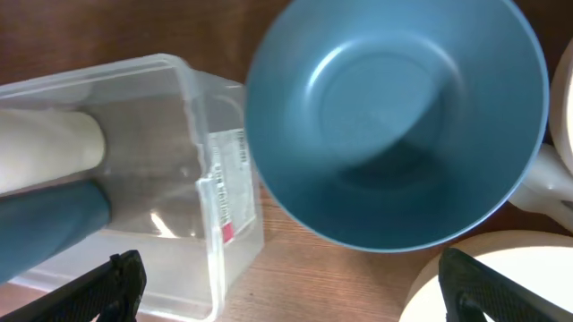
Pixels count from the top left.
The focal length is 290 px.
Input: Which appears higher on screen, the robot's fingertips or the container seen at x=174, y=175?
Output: the container seen at x=174, y=175
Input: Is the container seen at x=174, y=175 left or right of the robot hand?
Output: left
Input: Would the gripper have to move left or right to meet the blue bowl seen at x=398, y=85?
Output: right
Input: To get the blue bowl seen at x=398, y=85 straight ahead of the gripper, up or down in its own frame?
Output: up
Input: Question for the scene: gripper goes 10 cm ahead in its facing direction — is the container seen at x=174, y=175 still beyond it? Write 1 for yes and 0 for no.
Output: 1
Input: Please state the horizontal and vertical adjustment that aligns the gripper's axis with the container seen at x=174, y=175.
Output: left by 12.2 cm, down by 7.6 cm
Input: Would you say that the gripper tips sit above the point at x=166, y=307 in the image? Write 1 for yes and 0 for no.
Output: 1
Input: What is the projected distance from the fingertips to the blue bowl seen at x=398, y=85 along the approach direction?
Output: about 15.4 cm
